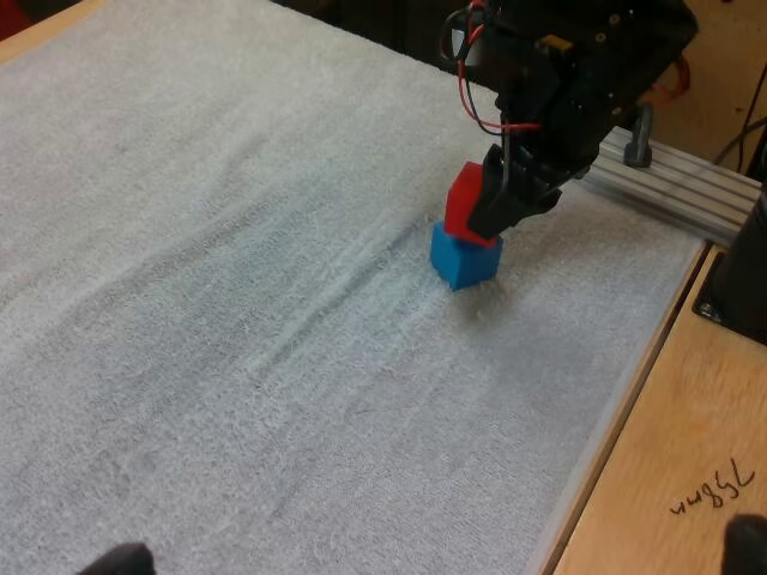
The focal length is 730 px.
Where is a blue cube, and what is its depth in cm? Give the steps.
Location: (464, 264)
Opposite edges: (431, 251), (496, 269)
Span in the image = sqrt((496 - 431)^2 + (269 - 251)^2) = 67 px
Real span: about 5.4 cm
Depth = focal length * real span / span in the image = 730 * 5.4 / 67 = 58.8 cm
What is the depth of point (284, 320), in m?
0.552
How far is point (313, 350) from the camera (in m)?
0.536
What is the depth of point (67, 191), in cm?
63.0
